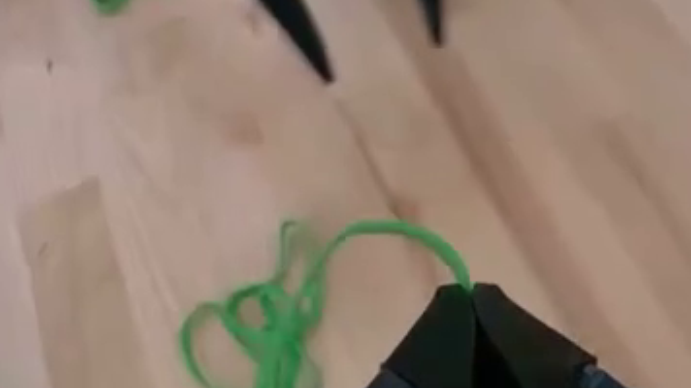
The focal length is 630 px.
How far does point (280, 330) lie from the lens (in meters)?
0.303

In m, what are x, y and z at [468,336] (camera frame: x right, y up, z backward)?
(0.016, -0.019, -0.081)

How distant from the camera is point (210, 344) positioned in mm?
309

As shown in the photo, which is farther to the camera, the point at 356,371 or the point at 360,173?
the point at 360,173

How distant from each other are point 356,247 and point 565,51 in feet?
0.523

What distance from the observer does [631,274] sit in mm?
281

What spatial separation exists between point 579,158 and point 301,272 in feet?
0.499

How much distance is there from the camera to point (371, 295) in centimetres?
30.3

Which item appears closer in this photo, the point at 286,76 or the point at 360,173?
the point at 360,173

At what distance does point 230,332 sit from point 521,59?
212 mm

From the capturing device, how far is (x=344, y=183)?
0.333m

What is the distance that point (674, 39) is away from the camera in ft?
1.085

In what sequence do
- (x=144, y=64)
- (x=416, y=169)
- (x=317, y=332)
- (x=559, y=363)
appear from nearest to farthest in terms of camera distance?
(x=559, y=363) → (x=317, y=332) → (x=416, y=169) → (x=144, y=64)

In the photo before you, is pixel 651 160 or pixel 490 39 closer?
pixel 651 160

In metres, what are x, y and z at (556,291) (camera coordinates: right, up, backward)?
(0.099, -0.046, -0.284)

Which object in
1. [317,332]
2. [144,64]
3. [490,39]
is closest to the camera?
[317,332]

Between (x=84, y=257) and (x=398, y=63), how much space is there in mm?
199

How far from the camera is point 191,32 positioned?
1.309 feet

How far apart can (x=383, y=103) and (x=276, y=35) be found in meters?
0.084

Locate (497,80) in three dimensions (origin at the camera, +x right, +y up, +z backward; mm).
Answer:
(84, 62, -341)

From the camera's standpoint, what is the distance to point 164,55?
1.297ft

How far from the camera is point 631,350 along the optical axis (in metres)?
0.266

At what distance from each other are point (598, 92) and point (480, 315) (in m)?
0.273
